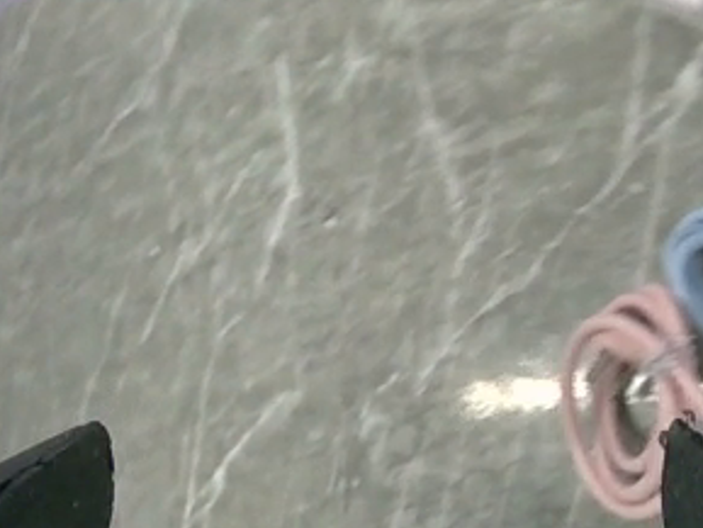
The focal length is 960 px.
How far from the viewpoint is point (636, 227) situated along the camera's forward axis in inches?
17.84

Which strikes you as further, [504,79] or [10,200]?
[10,200]

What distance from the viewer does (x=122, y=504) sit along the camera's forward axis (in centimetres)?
69.7

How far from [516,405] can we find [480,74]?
183 millimetres

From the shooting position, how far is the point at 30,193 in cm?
84.3

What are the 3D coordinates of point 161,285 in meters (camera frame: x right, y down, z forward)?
(-0.136, 0.017, 0.699)

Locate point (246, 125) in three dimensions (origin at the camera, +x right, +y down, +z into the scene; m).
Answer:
(-0.070, -0.093, 0.660)

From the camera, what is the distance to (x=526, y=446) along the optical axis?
1.561ft

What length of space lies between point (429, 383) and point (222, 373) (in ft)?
0.574

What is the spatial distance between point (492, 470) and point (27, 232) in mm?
511

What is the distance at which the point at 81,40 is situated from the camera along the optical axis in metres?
0.821

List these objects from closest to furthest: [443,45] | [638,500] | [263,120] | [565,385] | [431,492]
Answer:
[638,500] < [565,385] < [431,492] < [443,45] < [263,120]

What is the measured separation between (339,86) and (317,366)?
6.85 inches

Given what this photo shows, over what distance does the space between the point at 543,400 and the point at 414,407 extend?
0.083 meters

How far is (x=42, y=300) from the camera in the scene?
0.808 m

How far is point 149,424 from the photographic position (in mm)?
689

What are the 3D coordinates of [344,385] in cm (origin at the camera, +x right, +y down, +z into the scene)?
(-0.4, 7.3, 56.6)

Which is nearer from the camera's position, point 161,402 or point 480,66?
point 480,66

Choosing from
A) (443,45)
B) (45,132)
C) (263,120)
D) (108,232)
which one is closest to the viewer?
(443,45)

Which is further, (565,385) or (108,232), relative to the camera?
(108,232)

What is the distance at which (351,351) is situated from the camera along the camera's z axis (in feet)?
1.855

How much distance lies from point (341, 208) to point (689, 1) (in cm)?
25.4

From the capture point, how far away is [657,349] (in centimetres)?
38.9
